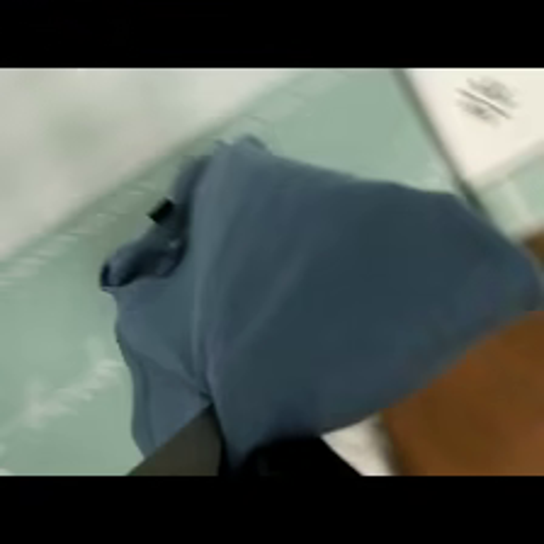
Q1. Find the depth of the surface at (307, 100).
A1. Looks like 46.6 centimeters.

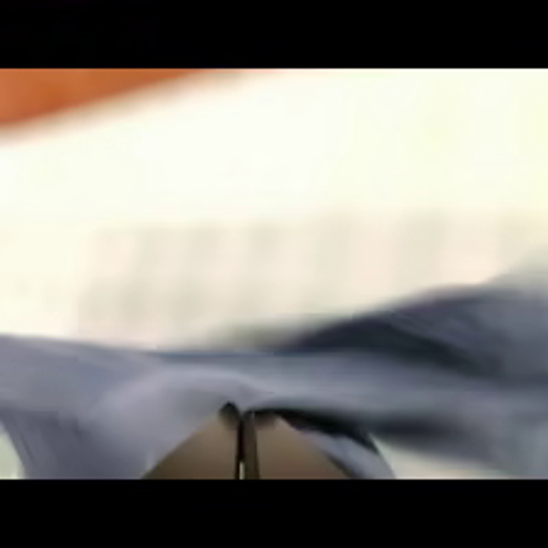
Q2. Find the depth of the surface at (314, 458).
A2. Looks like 14.4 centimeters.

